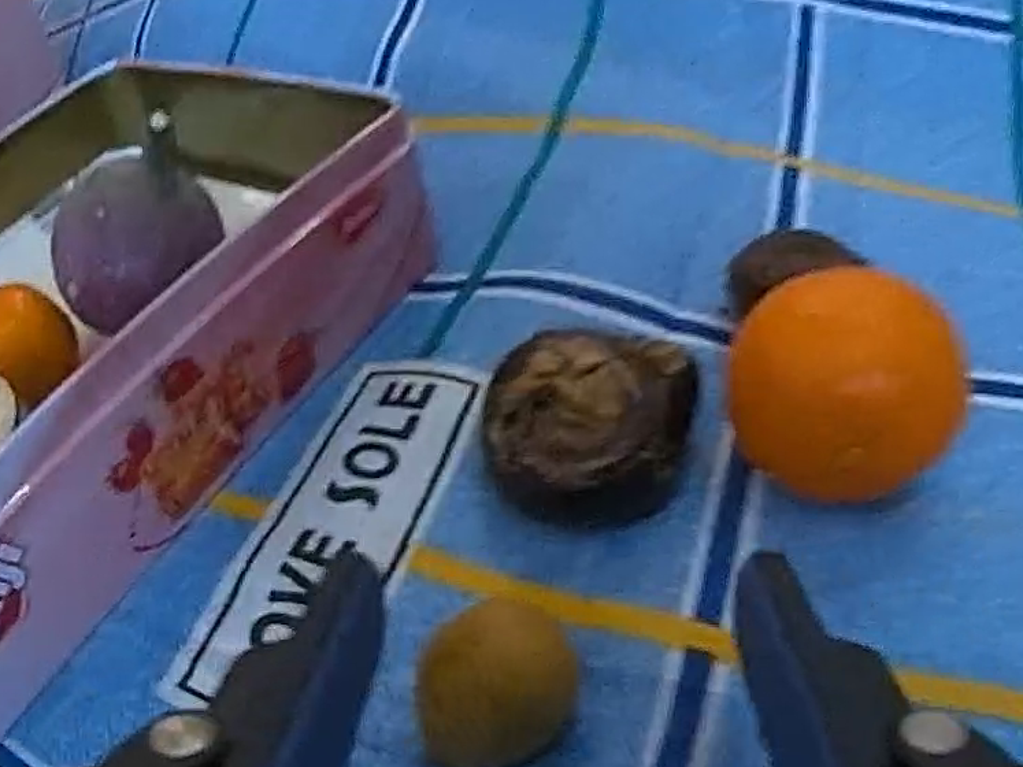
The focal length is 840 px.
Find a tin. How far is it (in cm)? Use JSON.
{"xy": [193, 437], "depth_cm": 17.0}
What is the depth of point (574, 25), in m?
0.29
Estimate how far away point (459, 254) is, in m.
0.23
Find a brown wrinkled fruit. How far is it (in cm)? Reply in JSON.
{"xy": [590, 423], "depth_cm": 15.5}
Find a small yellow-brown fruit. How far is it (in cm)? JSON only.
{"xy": [495, 684], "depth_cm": 12.2}
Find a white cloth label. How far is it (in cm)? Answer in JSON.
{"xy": [358, 506], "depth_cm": 16.9}
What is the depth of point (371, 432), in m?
0.18
